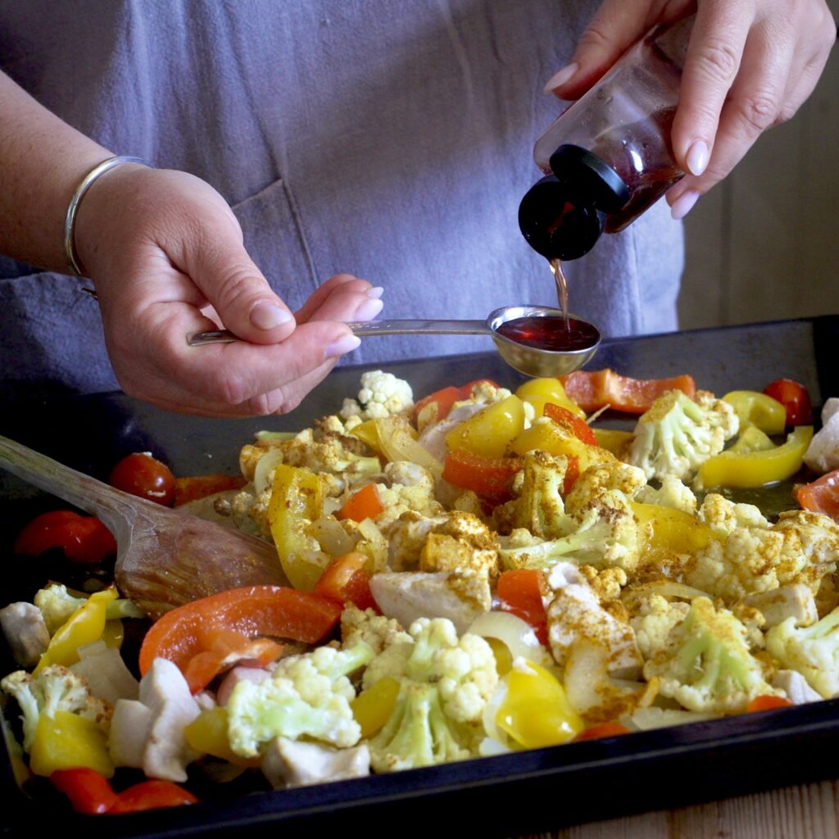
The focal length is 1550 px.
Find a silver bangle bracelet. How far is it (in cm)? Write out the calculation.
Location: (78, 201)
Edge pixels: (67, 265), (108, 158)
Span in pixels = √((108 − 67)² + (265 − 158)²) = 115 px
Real span ≈ 3.9 cm
Depth = focal length × real span ÷ span in pixels = 1550 × 3.9 ÷ 115 = 52.6 cm
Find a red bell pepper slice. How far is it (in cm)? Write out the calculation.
Location: (238, 618)
Edge pixels: (142, 641), (337, 604)
Span in pixels = √((337 − 142)² + (641 − 604)²) = 198 px
Real span ≈ 6.1 cm
Depth = focal length × real span ÷ span in pixels = 1550 × 6.1 ÷ 198 = 47.8 cm
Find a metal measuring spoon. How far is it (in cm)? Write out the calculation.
Location: (488, 326)
Edge pixels: (189, 337), (599, 343)
Span in pixels = √((599 − 189)² + (343 − 337)²) = 410 px
Real span ≈ 14.3 cm
Depth = focal length × real span ÷ span in pixels = 1550 × 14.3 ÷ 410 = 54.1 cm
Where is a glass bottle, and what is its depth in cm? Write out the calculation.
Location: (609, 150)
Edge pixels: (546, 256), (693, 15)
Span in pixels = √((693 − 546)² + (256 − 15)²) = 282 px
Real span ≈ 9.6 cm
Depth = focal length × real span ÷ span in pixels = 1550 × 9.6 ÷ 282 = 52.8 cm
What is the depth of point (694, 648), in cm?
44.3
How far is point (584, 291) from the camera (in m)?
0.701
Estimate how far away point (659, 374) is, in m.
0.638
